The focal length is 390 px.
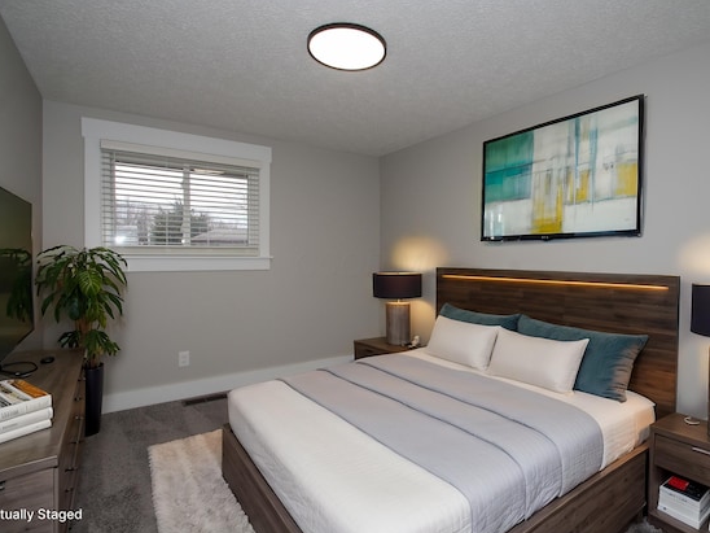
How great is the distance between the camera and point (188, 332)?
381cm

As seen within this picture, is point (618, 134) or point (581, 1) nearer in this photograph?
point (581, 1)

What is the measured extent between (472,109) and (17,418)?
11.2 ft

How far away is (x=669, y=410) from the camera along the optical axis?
7.29 ft

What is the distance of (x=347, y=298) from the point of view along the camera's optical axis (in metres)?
4.71

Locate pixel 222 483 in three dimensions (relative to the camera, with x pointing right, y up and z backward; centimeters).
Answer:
(-79, -130, -240)

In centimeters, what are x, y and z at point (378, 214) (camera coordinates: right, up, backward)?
(31, 65, -487)

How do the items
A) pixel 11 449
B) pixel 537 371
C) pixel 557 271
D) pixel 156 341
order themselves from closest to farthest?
1. pixel 11 449
2. pixel 537 371
3. pixel 557 271
4. pixel 156 341

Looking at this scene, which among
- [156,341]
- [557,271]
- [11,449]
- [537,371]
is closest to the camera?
[11,449]

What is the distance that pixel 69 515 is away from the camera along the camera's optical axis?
74.3 inches

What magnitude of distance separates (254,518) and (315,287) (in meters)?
2.75

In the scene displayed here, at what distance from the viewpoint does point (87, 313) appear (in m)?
2.98

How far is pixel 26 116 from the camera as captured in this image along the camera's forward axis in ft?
8.95

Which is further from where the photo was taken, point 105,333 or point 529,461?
point 105,333

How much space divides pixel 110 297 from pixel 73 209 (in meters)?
0.84

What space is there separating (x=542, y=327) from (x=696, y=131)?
59.0 inches

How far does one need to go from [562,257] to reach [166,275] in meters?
3.41

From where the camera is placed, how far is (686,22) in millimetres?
1927

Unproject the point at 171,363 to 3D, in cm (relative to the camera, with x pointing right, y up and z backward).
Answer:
(-170, -91, -375)

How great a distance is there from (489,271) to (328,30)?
2278 millimetres

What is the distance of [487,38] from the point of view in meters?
2.15

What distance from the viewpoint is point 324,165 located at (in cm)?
448

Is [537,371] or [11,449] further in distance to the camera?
[537,371]
